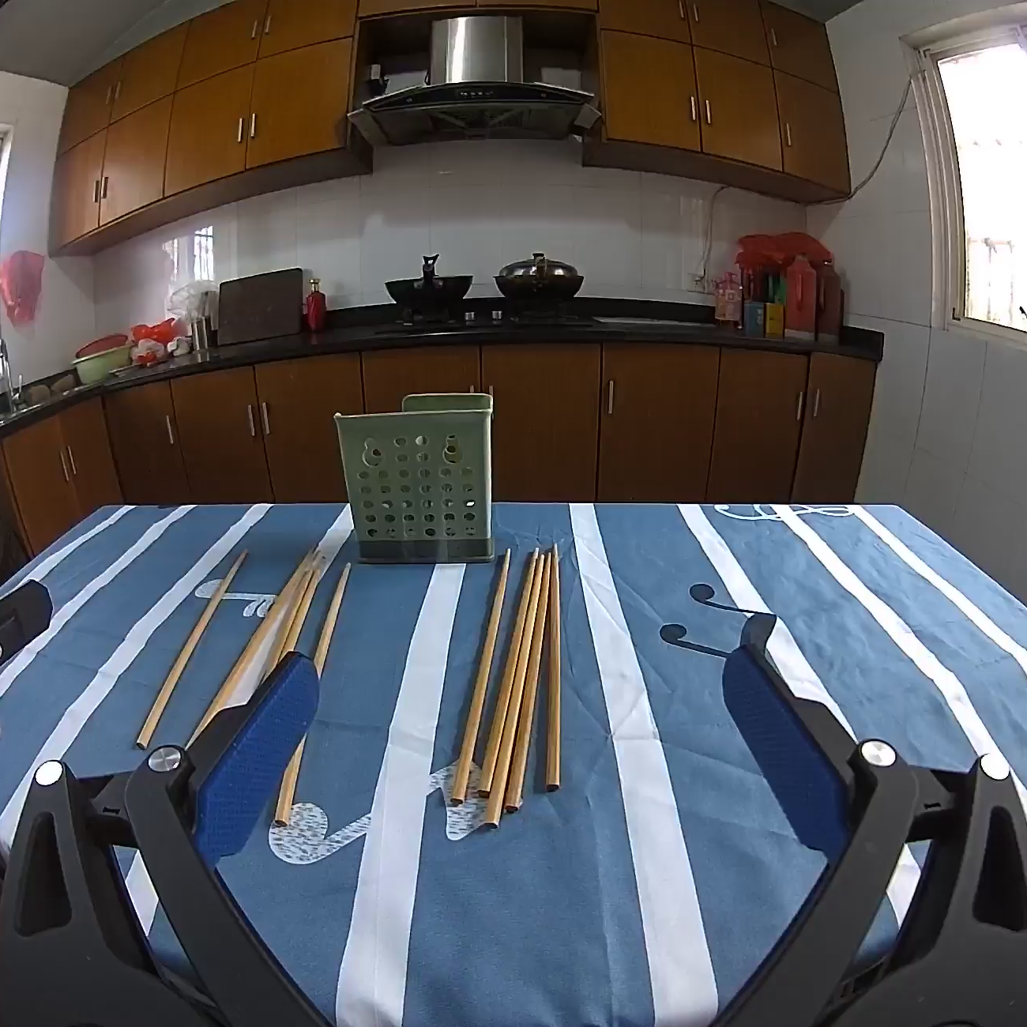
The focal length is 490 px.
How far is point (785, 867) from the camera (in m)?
0.173
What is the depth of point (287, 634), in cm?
34.4
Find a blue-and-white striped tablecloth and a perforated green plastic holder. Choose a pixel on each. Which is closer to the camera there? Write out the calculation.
Blue-and-white striped tablecloth: at (682, 870), depth ≈ 18.3 cm
Perforated green plastic holder: at (417, 490), depth ≈ 42.5 cm
Depths: 18.3 < 42.5
Closer: blue-and-white striped tablecloth
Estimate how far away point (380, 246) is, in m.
1.794
